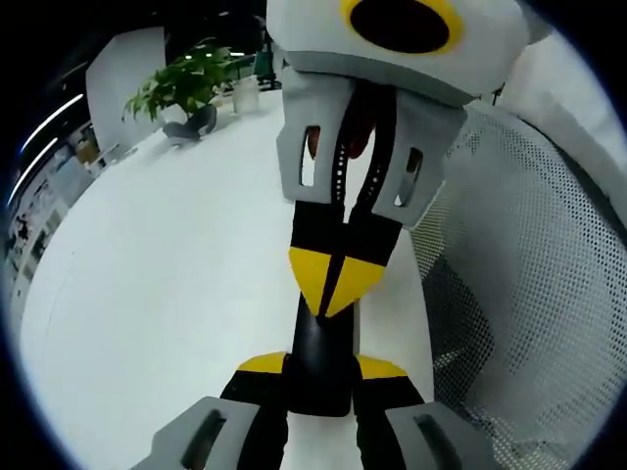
- Which object, the slim black remote control at (318, 337) or the white table at (167, 275), has more distance to the camera?
- the white table
- Find how much deeper pixel (225, 109) is than pixel (221, 260) in this image. Give it in inches.
- 18.7 inches
- Guess how far the white cup at (244, 95) is from the lens. Give it in inches.
- 18.7 inches
- From the camera's point of view, is pixel (383, 318) or pixel (186, 189) farther away?
- pixel (186, 189)
